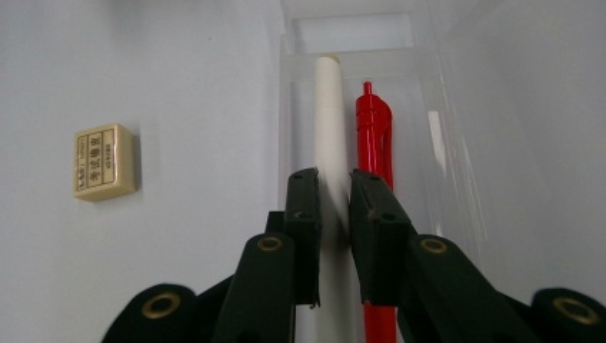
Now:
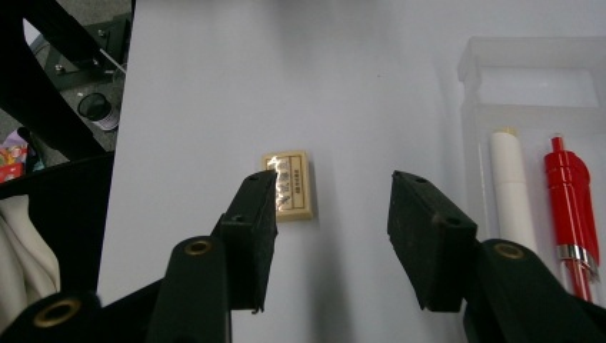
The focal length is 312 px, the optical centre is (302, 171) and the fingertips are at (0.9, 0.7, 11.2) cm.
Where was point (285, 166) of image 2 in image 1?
[97, 142]
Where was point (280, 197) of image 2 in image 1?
[90, 174]
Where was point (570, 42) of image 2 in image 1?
out of view
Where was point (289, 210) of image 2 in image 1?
[97, 187]
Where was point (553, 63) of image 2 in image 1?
[375, 9]
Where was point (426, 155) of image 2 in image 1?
[251, 112]
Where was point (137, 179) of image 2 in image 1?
out of view
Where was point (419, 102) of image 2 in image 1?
[248, 60]
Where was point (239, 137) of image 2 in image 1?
[63, 118]
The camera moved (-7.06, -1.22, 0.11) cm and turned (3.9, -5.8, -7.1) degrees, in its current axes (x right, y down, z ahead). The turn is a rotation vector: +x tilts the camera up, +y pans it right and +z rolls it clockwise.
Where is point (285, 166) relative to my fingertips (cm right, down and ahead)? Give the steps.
In image 1: (97, 142)
Lens distortion: small
With the camera's turn undone = (97, 142) rotated by (-3.9, 5.8, 7.1) degrees = (144, 143)
Disparity in x = 144 - 285 = -141 px
Pixels from centre = 144 - 302 = -158 px
Depth = (focal length × move right - pixels from centre × move ahead) / disparity = (312 × (-7.06) - (-158) × 0.11) / (-141) = (-2202.72 - (-17.38)) / (-141) = -2185.34 / (-141) = 15.5 cm
Right of the camera = (x - centre x) × depth / focal length = (285 - 302) × 15.5 / 312 = -0.8 cm
Down from the camera = (y - centre y) × depth / focal length = (166 - 171) × 15.5 / 312 = -0.2 cm
Offset = (right, down, depth) - fingertips = (-0.8, -0.2, 15.5) - (0.9, 0.7, 11.2) = (-1.7, -0.9, 4.3) cm
Would closing now pinch that exact spot? no
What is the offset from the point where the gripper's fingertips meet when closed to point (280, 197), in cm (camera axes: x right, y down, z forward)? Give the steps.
In image 1: (90, 174)
Lens distortion: small
With the camera's turn undone = (90, 174) rotated by (-3.9, 5.8, 7.1) degrees = (133, 172)
Disparity in x = 133 - 280 = -147 px
Pixels from centre = 133 - 302 = -169 px
Depth = (focal length × move right - pixels from centre × move ahead) / disparity = (312 × (-7.06) - (-169) × 0.11) / (-147) = (-2202.72 - (-18.59)) / (-147) = -2184.13 / (-147) = 14.9 cm
Right of the camera = (x - centre x) × depth / focal length = (280 - 302) × 14.9 / 312 = -1.1 cm
Down from the camera = (y - centre y) × depth / focal length = (197 - 171) × 14.9 / 312 = 1.2 cm
Offset = (right, down, depth) - fingertips = (-1.1, 1.2, 14.9) - (0.9, 0.7, 11.2) = (-2.0, 0.5, 3.7) cm
Would closing now pinch that exact spot? no
